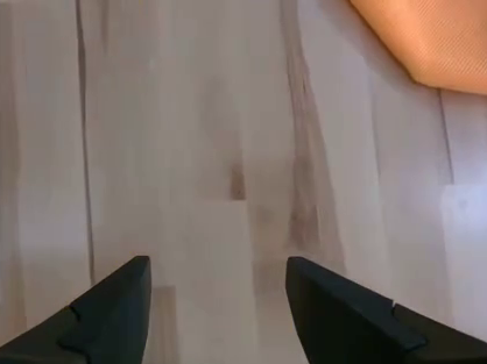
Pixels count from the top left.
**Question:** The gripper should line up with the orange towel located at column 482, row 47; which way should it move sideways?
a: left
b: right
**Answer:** b

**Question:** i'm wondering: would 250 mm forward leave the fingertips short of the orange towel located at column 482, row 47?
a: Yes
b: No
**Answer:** b

